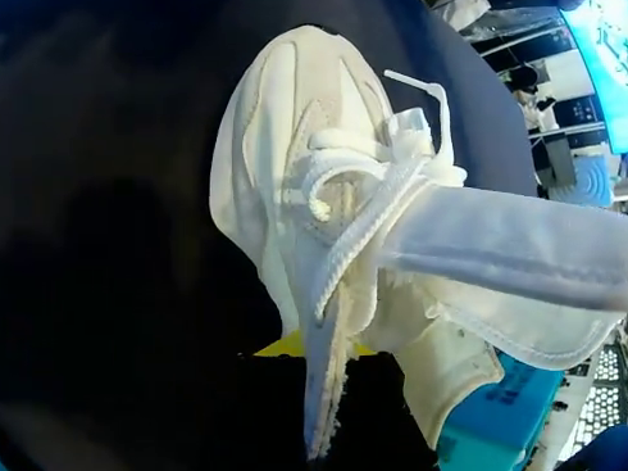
The distance between the lens and the spot at pixel (533, 95) is 243 cm.
The real-world distance between the spot at pixel (169, 34) and the spot at pixel (362, 30) is approximately 20 cm.
Between the spot at pixel (278, 93) and the spot at pixel (222, 100), the one lying at greater depth is the spot at pixel (222, 100).
Straight-line distance, the spot at pixel (533, 95) to the spot at pixel (222, 100): 425 cm.
The segment joining the spot at pixel (278, 93) and the spot at pixel (165, 203) has a length of 9 cm.
